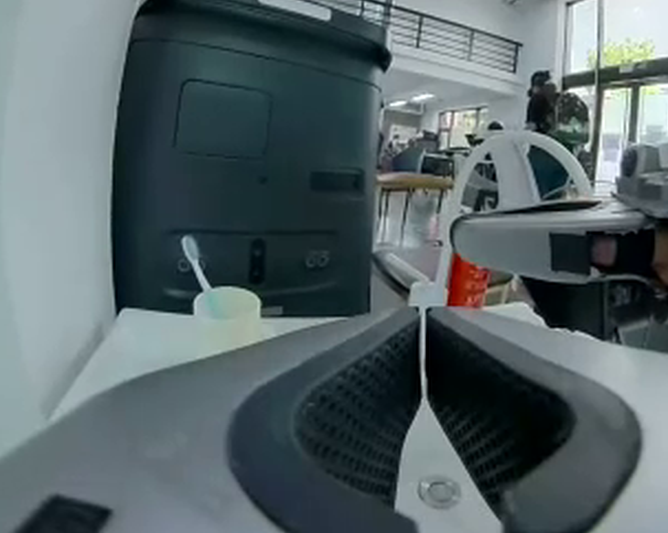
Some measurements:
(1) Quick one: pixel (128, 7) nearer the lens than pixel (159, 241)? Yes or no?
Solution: yes
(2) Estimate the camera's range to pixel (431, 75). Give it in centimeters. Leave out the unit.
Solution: 519.7
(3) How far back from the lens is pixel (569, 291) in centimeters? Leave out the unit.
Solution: 18.0
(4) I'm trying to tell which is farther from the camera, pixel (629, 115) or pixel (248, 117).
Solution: pixel (629, 115)
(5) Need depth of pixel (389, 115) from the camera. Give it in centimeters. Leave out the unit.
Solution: 601.7
